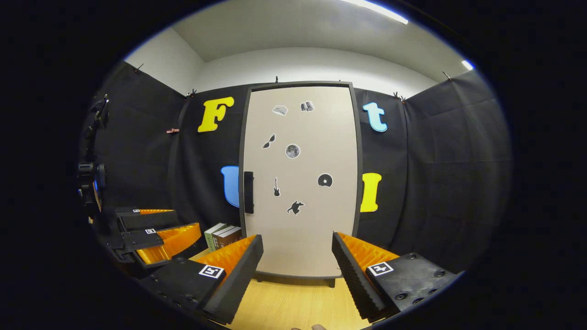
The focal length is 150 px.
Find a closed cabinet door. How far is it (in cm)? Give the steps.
Location: (300, 183)
Edges: (242, 180), (361, 180)
Apparent span = 361 − 242 = 119 px
Actual span ≈ 35.5 cm
Depth = focal length × actual span / apparent span = 150 × 35.5 / 119 = 44.7 cm
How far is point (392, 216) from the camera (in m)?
0.846
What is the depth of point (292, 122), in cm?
44.8
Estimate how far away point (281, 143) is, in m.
0.449
